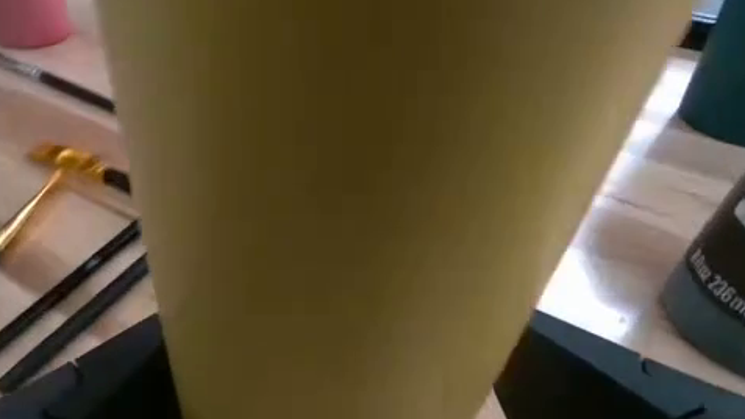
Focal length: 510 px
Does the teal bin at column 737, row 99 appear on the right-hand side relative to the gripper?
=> yep
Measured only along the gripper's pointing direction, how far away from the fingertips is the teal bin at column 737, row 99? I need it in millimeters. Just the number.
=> 163
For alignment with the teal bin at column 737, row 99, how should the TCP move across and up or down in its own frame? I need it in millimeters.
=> right: 208, up: 27
